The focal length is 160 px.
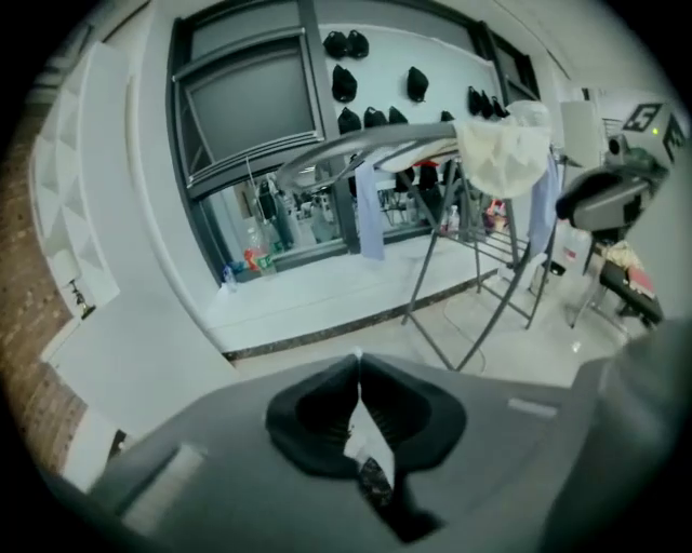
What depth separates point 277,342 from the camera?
0.86m

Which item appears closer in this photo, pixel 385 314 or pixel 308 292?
pixel 308 292

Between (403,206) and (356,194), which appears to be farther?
(403,206)

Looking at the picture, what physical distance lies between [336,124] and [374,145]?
824mm

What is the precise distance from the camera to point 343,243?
3.457ft

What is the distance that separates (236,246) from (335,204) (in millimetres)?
777

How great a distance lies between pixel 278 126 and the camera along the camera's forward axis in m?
0.74

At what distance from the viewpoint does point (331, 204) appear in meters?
0.98

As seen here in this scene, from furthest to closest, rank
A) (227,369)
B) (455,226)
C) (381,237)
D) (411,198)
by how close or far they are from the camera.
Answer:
1. (411,198)
2. (455,226)
3. (227,369)
4. (381,237)

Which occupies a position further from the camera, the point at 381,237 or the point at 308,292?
the point at 308,292

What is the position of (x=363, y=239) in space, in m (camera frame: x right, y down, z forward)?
(0.040, -0.129, 0.638)

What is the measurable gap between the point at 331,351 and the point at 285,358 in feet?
0.91

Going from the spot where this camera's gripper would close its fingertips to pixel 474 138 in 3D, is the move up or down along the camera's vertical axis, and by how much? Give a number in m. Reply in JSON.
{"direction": "up", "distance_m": 0.223}

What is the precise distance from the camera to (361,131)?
0.14 metres

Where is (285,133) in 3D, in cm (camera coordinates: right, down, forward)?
(-40.6, -83.2, 76.5)

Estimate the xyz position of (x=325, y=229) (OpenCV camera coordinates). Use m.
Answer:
(-0.191, -0.292, 1.098)

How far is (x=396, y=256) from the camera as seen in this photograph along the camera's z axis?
0.92 meters

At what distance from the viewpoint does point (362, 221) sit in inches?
23.58

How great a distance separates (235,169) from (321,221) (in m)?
0.61

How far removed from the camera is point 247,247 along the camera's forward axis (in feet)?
3.43

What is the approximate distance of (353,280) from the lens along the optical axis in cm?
82.6

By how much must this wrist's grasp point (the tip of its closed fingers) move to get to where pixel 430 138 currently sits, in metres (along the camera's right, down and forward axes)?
(0.086, -0.216, 0.045)

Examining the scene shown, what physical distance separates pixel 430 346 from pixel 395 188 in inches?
38.45

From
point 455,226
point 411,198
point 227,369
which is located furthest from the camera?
point 411,198

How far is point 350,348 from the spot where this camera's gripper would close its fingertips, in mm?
836

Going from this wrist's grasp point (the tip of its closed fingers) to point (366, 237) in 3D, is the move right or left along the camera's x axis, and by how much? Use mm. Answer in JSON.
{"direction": "right", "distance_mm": 39}

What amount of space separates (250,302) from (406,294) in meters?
0.87
